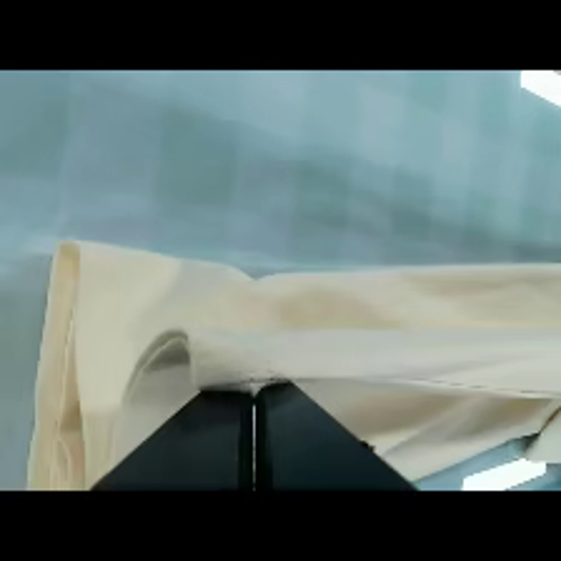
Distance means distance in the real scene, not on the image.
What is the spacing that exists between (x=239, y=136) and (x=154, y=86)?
4.7 cm

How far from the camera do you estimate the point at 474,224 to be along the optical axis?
1.331ft

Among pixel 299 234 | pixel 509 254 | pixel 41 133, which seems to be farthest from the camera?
pixel 509 254

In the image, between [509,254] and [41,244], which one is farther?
[509,254]

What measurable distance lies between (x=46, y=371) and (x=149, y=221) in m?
0.072

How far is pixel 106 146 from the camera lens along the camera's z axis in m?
0.234

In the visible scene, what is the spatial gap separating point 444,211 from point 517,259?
0.336 ft

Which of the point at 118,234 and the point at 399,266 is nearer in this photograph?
the point at 118,234

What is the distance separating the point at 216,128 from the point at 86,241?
7.8 centimetres

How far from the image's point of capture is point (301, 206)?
303 millimetres

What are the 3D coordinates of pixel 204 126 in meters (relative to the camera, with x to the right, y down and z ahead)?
(-0.025, -0.071, 0.262)

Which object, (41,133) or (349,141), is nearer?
(41,133)

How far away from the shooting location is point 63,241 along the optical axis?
0.223m

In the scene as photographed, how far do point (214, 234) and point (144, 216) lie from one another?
0.118 feet

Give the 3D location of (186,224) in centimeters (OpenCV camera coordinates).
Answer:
(-3.2, -2.9, 26.0)

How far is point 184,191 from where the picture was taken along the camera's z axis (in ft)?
0.846

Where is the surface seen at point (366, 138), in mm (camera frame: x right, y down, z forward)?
(58, -83, 329)

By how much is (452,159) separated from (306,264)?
14.1cm

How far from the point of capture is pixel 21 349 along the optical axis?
21.9 centimetres

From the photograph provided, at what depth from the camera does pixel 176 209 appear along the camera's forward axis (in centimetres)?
25.6

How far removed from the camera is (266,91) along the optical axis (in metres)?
0.282

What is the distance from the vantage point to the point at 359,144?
1.068ft

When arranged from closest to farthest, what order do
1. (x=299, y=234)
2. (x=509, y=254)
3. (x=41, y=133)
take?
1. (x=41, y=133)
2. (x=299, y=234)
3. (x=509, y=254)
